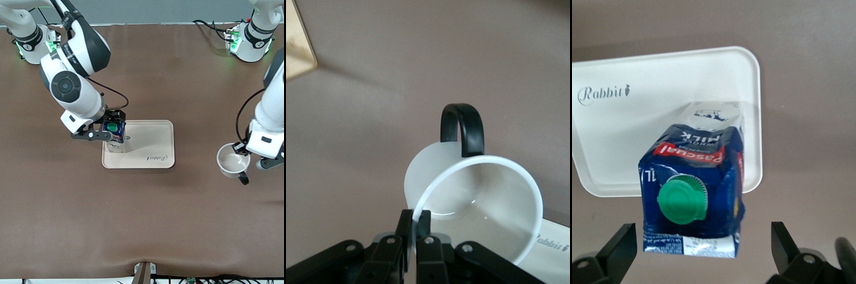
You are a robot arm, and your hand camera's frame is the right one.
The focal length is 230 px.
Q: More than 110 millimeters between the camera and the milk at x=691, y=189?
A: yes
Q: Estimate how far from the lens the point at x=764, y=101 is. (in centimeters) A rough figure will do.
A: 33 centimeters
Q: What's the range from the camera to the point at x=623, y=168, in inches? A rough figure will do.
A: 15 inches
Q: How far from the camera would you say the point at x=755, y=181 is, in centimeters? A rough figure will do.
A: 36 centimeters
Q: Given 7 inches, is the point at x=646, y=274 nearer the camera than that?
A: no
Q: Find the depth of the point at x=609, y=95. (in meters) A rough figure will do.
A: 0.34 meters
